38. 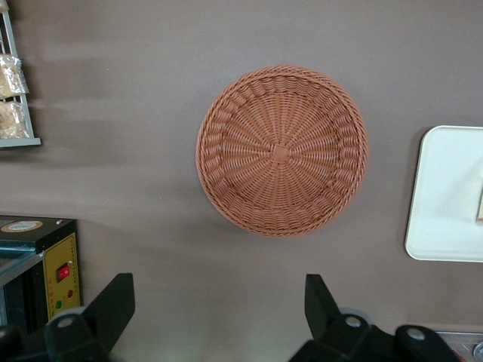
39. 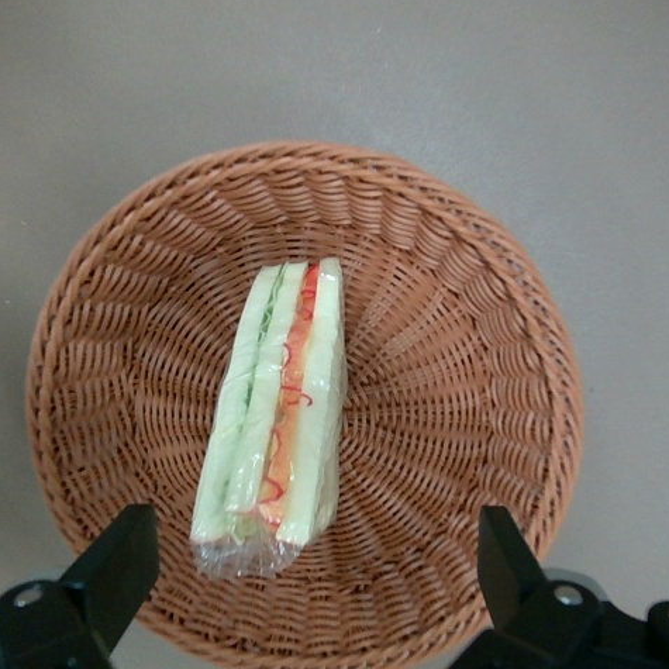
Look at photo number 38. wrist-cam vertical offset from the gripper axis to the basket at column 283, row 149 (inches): up by 2.1
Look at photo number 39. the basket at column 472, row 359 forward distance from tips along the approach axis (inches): 6.2
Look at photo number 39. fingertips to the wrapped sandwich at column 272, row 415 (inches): 3.1
